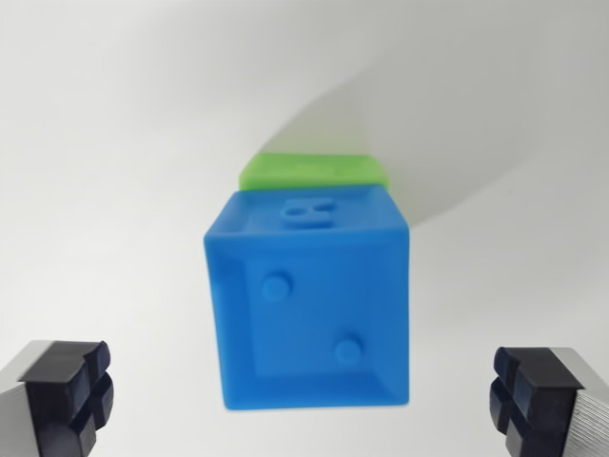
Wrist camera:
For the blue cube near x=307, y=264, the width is 2.0 inches.
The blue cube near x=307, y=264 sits 5.1 inches from the camera.
